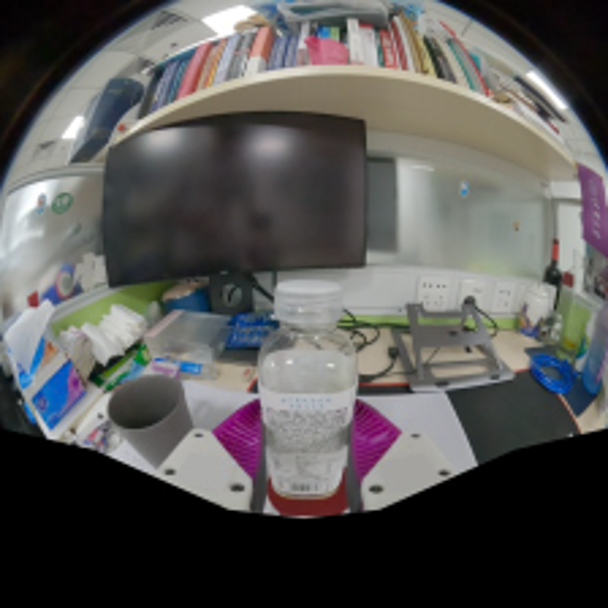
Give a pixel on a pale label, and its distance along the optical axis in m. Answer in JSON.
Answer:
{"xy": [310, 403], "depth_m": 0.100}

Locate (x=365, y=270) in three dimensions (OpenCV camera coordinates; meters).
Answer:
(0.132, -0.073, 0.514)

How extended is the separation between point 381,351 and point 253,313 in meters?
0.286

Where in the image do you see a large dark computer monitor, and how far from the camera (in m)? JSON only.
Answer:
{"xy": [237, 196], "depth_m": 0.387}

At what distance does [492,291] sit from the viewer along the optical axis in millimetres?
467

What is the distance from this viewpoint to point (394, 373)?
375mm

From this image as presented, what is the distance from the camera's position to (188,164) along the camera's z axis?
1.127ft

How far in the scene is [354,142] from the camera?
384 mm

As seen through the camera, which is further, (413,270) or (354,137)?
(413,270)

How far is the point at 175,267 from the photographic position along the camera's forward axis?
15.99 inches

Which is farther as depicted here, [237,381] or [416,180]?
[416,180]

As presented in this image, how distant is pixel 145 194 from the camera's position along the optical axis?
1.118ft

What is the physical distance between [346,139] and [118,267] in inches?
20.88

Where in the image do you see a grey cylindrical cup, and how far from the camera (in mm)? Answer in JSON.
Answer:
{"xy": [147, 416], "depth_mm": 194}

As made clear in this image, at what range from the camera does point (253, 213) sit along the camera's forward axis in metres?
0.404

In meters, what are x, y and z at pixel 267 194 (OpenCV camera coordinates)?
(-0.069, -0.197, 0.396)

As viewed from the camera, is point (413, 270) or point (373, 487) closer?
point (373, 487)

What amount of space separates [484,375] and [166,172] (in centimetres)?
68.9

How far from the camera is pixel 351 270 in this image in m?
0.519

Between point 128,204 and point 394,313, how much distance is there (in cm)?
63.2
